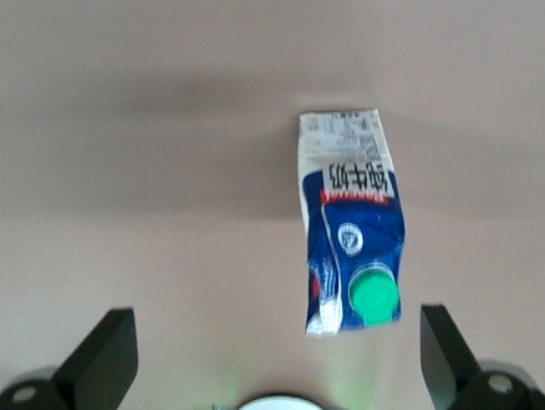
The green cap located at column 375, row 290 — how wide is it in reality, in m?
About 0.029 m across.
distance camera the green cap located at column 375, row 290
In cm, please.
29.5 cm.
